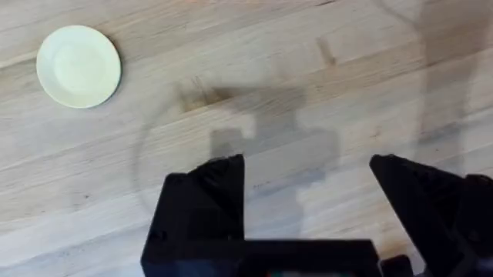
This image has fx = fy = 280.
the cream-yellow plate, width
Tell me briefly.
To grasp the cream-yellow plate, the gripper must open about 0.120 m.

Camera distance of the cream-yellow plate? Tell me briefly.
The camera sees the cream-yellow plate at a depth of 0.400 m.

